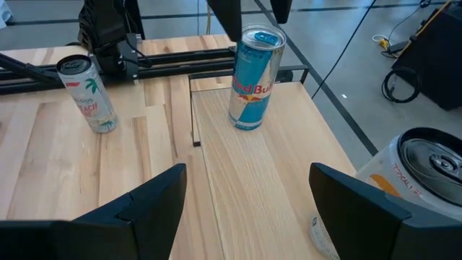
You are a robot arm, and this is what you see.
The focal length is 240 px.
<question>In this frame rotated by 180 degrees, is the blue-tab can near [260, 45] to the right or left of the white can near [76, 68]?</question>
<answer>left</answer>
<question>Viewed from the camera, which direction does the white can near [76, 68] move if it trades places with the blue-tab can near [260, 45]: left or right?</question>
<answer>right</answer>
